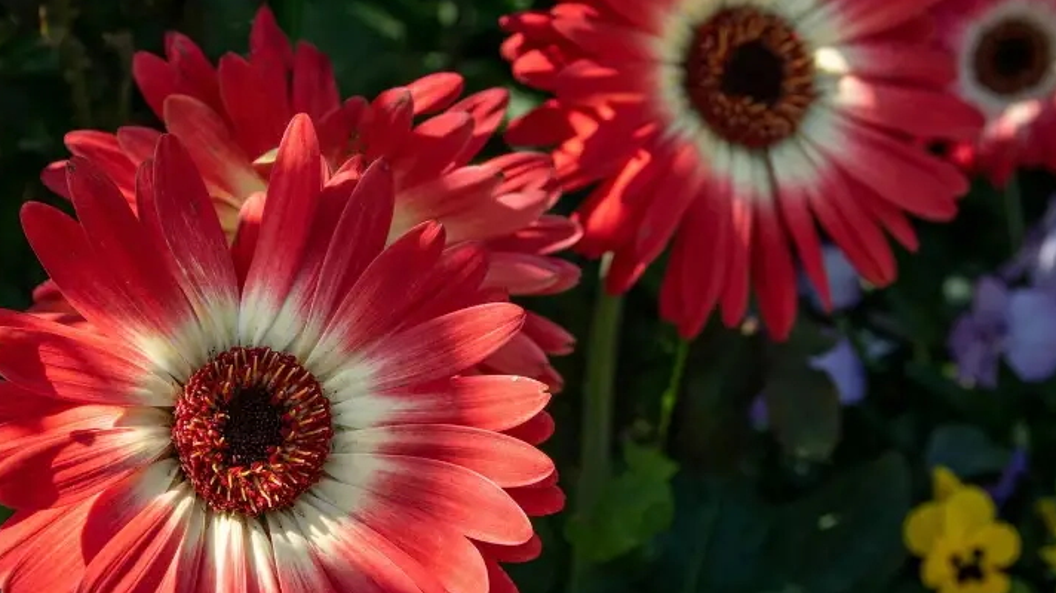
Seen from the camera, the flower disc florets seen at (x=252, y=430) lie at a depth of 13.0 in.
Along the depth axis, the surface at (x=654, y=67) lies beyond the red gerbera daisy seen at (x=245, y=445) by 2.2 in.
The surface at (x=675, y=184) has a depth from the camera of 14.9 in.
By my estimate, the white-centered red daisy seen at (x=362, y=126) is 13.1 in from the camera.
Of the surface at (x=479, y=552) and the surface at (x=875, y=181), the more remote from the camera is the surface at (x=875, y=181).
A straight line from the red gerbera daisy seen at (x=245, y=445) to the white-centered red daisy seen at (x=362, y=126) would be 2.1 in long.
